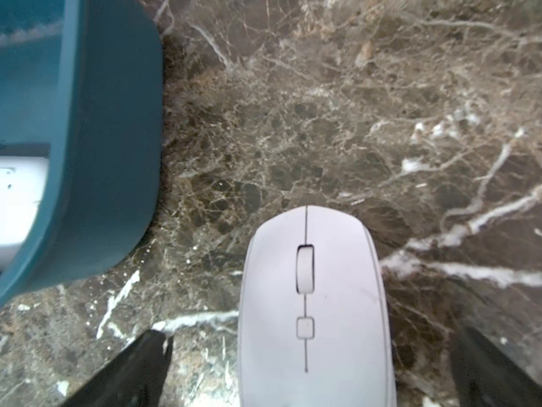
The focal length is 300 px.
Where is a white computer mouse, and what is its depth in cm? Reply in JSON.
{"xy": [315, 347], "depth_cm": 10.6}
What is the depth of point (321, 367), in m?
0.104
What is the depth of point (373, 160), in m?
0.141
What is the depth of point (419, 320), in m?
0.127
